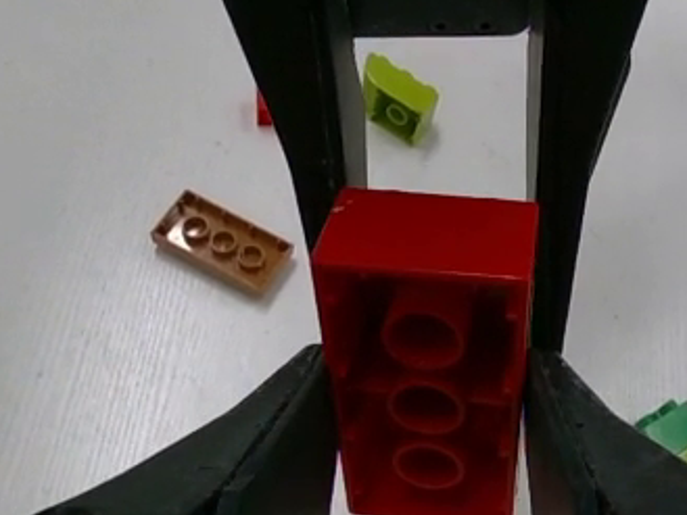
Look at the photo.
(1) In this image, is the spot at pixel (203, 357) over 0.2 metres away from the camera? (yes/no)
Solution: Yes
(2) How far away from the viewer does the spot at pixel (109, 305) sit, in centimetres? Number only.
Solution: 41.6
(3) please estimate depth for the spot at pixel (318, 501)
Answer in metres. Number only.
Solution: 0.126
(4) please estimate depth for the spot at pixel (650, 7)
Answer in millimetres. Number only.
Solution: 564
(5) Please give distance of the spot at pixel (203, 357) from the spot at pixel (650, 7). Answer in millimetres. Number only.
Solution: 398
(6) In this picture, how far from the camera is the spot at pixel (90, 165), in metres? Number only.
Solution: 0.454
